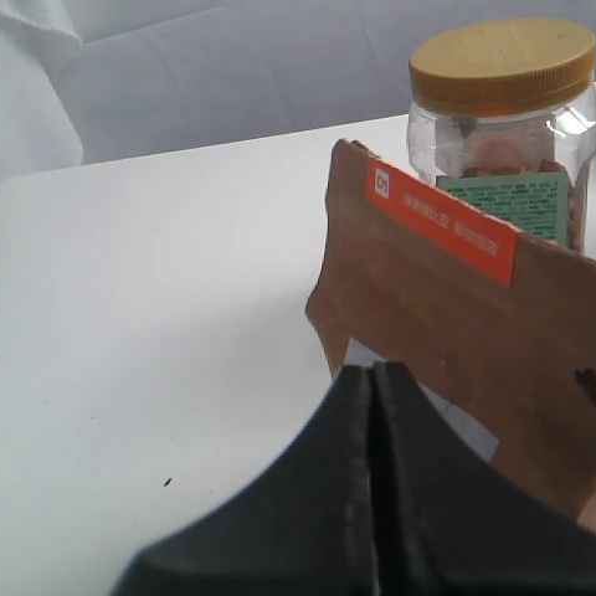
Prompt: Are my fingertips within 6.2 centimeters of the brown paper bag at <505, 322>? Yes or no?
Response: No.

